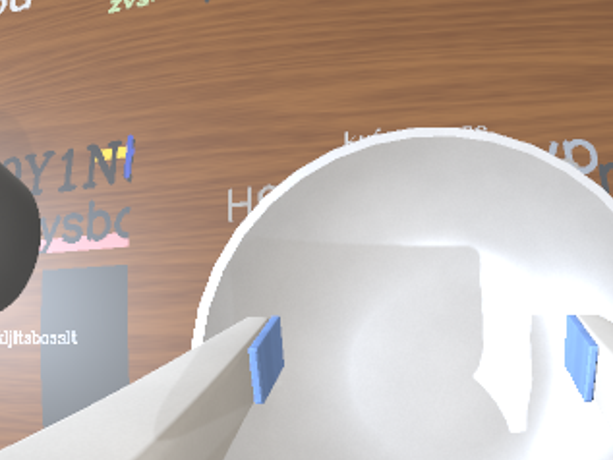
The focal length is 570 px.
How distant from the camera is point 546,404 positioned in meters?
0.167

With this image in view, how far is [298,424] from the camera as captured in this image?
0.572 ft

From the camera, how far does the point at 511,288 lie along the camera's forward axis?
0.178m

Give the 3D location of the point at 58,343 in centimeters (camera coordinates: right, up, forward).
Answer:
(-9.7, -4.3, 20.6)

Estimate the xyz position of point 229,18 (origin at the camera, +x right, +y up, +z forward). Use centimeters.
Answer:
(-3.5, 8.8, 23.0)

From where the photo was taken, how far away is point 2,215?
190 mm

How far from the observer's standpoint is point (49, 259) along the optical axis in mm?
216

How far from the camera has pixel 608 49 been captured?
0.649ft

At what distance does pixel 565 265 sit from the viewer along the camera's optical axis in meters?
0.168

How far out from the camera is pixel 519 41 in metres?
0.205
